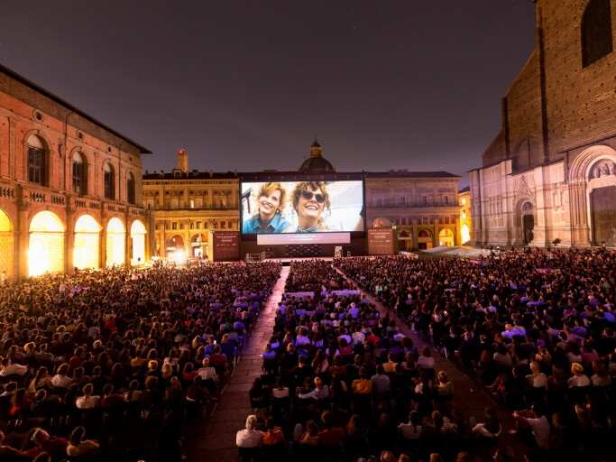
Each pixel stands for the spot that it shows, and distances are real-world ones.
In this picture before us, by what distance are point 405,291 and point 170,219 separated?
52953 millimetres

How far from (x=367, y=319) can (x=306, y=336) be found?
7.10 feet

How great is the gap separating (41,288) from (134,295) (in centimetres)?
705

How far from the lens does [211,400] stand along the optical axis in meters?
7.48

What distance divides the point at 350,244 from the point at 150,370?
126ft

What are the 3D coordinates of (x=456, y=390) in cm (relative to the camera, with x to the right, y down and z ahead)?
(336, 360, 770)

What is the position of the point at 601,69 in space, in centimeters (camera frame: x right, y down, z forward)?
(2571, -1421, 3006)

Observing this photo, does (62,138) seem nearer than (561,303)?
No

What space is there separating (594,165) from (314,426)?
37.4 meters

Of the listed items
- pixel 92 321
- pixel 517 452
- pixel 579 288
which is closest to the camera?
pixel 517 452

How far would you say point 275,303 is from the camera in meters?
17.9

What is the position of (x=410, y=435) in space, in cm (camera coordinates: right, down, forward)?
(150, 298, 496)

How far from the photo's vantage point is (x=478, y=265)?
23.5m

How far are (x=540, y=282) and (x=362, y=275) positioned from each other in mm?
9591

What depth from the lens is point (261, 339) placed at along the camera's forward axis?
39.2 feet

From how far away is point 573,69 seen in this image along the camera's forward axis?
33086 millimetres

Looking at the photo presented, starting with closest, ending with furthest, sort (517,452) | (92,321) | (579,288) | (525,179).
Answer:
(517,452) → (92,321) → (579,288) → (525,179)

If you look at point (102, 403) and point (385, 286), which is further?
point (385, 286)

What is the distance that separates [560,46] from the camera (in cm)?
3446

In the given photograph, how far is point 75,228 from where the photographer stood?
103ft

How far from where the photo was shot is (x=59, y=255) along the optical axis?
28.4m

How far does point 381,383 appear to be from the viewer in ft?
20.9

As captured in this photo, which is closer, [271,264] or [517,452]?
[517,452]
